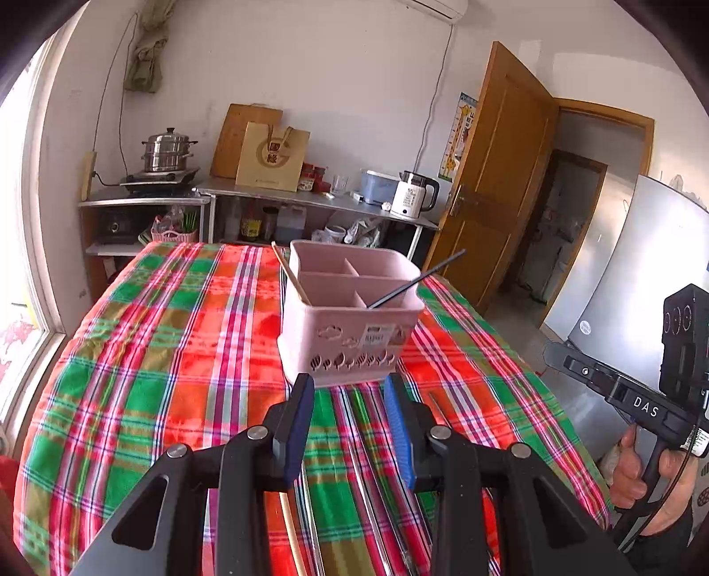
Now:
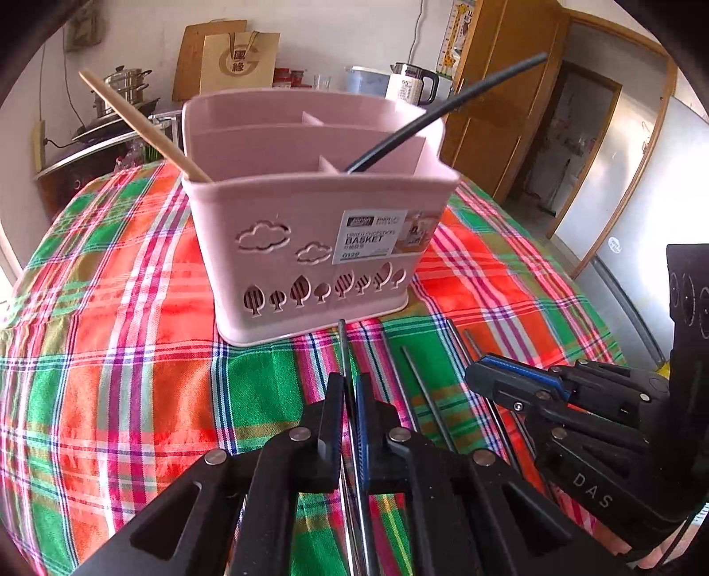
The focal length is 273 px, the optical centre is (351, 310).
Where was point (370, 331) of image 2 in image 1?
[372, 388]
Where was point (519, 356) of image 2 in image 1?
[466, 409]
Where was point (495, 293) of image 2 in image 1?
[453, 371]
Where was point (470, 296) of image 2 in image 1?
[435, 373]
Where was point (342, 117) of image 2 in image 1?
[366, 264]
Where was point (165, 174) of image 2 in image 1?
[225, 260]
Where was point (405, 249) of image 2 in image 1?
[394, 343]
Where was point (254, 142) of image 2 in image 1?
[326, 283]
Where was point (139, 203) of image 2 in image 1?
[210, 280]
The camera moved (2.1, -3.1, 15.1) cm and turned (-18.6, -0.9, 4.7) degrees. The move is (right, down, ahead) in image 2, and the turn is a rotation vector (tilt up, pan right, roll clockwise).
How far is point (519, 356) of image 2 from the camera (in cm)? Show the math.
Same point in image 1: (466, 409)
Lens distortion: too large to triangulate
Depth by eye ≈ 20.0 cm
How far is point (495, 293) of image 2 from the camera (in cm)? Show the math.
Same point in image 1: (453, 371)
Lens distortion: too large to triangulate
Depth by eye ≈ 24.4 cm
